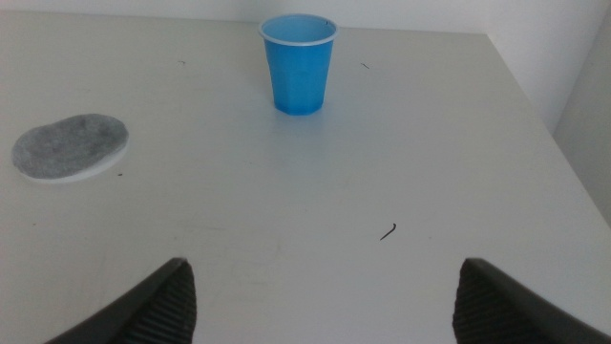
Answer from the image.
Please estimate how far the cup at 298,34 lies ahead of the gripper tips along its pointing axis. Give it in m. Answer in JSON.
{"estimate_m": 0.338}
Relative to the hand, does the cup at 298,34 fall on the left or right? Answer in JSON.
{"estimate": "left"}
